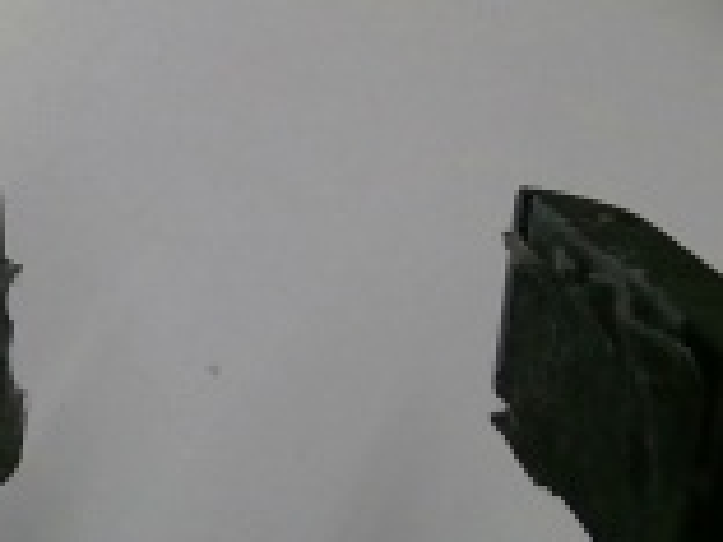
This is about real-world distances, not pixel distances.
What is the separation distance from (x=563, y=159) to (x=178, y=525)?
0.133 meters

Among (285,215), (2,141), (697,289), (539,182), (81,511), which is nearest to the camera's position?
(697,289)

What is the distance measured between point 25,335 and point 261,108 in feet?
0.245

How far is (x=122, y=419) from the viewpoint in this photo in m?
0.165

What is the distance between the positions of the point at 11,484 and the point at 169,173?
0.069 meters

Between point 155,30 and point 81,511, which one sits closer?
point 81,511

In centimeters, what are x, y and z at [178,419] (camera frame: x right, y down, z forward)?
(-3.2, 2.5, 17.0)

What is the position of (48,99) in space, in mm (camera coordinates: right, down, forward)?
(-60, -33, 185)

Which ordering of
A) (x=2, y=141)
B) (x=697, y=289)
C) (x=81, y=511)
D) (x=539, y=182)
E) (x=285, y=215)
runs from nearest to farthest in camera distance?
1. (x=697, y=289)
2. (x=81, y=511)
3. (x=2, y=141)
4. (x=285, y=215)
5. (x=539, y=182)

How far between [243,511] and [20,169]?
2.87 inches

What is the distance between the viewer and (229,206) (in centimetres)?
19.5

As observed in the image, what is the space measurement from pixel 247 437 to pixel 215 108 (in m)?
0.070

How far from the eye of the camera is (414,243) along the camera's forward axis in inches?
8.42

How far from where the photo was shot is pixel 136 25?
20.4 cm

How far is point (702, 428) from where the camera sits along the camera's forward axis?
3.24 inches

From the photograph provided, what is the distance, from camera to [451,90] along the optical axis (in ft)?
0.789

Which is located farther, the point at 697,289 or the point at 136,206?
the point at 136,206

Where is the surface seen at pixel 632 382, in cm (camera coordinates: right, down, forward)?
(2.2, 0.9, 9.1)

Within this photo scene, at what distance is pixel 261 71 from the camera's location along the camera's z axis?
0.705ft

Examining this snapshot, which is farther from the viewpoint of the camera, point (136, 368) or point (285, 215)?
point (285, 215)

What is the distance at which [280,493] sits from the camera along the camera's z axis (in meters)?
0.173

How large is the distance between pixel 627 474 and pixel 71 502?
94 millimetres

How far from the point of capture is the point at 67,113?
186mm
